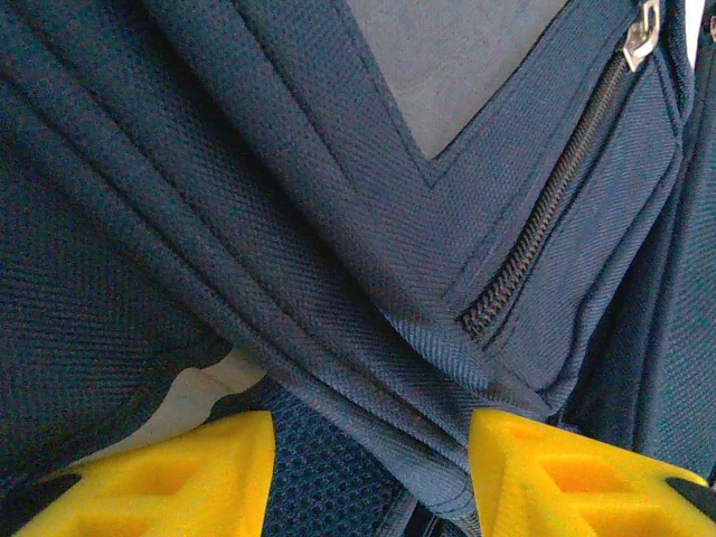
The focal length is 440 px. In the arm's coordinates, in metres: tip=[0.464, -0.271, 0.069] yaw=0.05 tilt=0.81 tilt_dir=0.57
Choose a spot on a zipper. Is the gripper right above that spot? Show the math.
Zipper: pixel (508, 279)
Where the gripper would land: (364, 431)
Offset right in the image: about 0.040 m
Offset up in the image: about 0.030 m
Image right, in the arm's axes = (cos(yaw), sin(yaw)) = (cos(0.05), sin(0.05)) = (0.999, 0.050)
Image up, in the arm's axes = (-sin(yaw), cos(yaw)) = (-0.050, 0.999)
Move = offset right * image right + offset up * image up = 0.040 * (0.999, 0.050) + 0.030 * (-0.050, 0.999) = (0.038, 0.032) m
Target = tip + move = (0.464, -0.271) + (0.038, 0.032) = (0.502, -0.239) m
Length of the move = sqrt(0.038^2 + 0.032^2) = 0.050 m
Lined up (within 0.02 m)? 0.050 >= 0.02, so no
